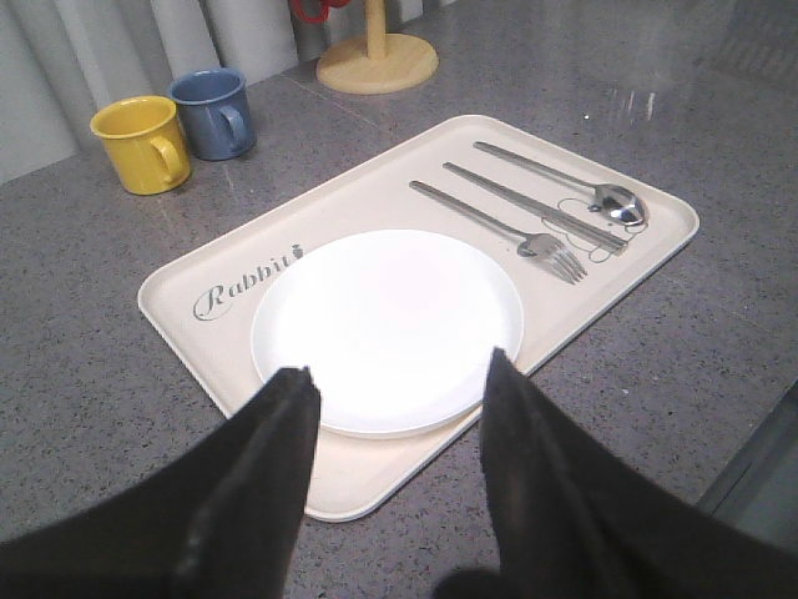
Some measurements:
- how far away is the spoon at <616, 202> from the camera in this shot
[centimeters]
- 50.8 cm
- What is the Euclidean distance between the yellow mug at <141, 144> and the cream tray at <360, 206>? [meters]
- 0.200 m
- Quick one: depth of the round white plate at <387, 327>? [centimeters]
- 42.6 cm
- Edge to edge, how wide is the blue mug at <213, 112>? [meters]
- 0.065 m
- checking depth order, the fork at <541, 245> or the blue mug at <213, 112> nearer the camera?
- The fork
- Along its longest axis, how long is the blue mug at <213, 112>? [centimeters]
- 9.3 cm
